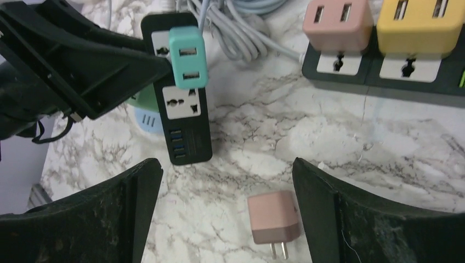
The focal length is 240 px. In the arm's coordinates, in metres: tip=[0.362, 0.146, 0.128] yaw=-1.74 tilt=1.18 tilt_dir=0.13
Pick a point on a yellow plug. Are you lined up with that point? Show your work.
Yellow plug: at (420, 24)
Spot straight below the gripper: (295, 170)
Gap right in the image ≈ 0.109 m
Gap up in the image ≈ 0.074 m
Image right, in the arm's axes = (cos(yaw), sin(yaw)) = (cos(-1.74), sin(-1.74)) = (-0.168, -0.986)
Image up, in the arm's axes = (-sin(yaw), cos(yaw)) = (0.986, -0.168)
Move = gap right × image right + gap up × image up = 0.109 × (-0.168, -0.986) + 0.074 × (0.986, -0.168) = (0.055, -0.120) m
New position = tip + move = (0.362, 0.146) + (0.055, -0.120) = (0.417, 0.026) m
Distance to move = √(0.055² + (-0.120)²) = 0.132 m
Lined up (within 0.02 m)? 0.132 ≥ 0.02, so no
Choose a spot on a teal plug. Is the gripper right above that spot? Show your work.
Teal plug: at (188, 52)
Spot straight below the gripper: (295, 170)
Gap right in the image ≈ -0.029 m
Gap up in the image ≈ 0.083 m
Image right, in the arm's axes = (cos(yaw), sin(yaw)) = (cos(-1.74), sin(-1.74)) = (-0.168, -0.986)
Image up, in the arm's axes = (-sin(yaw), cos(yaw)) = (0.986, -0.168)
Move = gap right × image right + gap up × image up = -0.029 × (-0.168, -0.986) + 0.083 × (0.986, -0.168) = (0.087, 0.015) m
New position = tip + move = (0.362, 0.146) + (0.087, 0.015) = (0.449, 0.161) m
Distance to move = √(0.087² + 0.015²) = 0.088 m
Lined up (within 0.02 m)? 0.088 ≥ 0.02, so no
